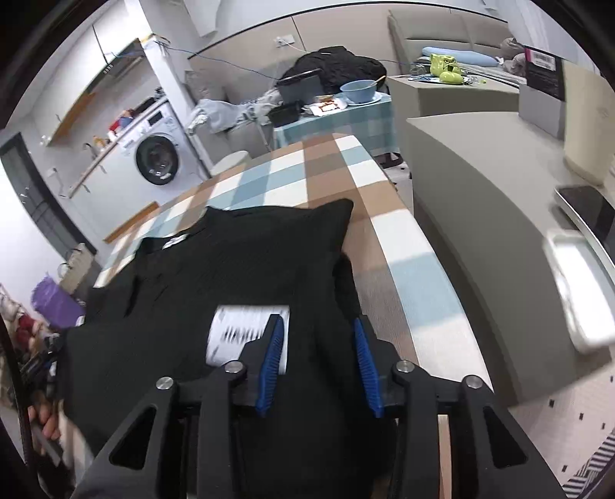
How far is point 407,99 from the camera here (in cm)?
55.0

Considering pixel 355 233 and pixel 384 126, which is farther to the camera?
pixel 384 126

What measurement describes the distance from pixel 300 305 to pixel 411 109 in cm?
70.0

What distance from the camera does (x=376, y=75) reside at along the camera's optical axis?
3.737 feet

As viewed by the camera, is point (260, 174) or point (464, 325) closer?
point (464, 325)

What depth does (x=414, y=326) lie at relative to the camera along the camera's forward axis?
6.16 inches

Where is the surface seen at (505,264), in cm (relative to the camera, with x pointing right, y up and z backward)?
(17.1, 0.2, -16.3)

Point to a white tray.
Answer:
[580, 292]

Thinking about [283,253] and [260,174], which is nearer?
[283,253]

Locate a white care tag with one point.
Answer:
(238, 334)

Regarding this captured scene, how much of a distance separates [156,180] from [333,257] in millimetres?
2283

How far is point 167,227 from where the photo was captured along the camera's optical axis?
1.380 feet

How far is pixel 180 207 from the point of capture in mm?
464

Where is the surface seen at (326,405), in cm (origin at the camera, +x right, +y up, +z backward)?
(0.6, -8.2, -12.3)

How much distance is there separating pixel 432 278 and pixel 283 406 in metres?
0.15

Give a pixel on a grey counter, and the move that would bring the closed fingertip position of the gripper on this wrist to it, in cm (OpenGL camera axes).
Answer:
(481, 184), offset (14.9, 11.2, -3.8)

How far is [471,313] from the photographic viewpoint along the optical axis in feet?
0.86

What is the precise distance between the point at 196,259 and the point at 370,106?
3.251 feet

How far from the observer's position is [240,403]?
0.06m

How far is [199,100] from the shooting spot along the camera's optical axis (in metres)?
1.46
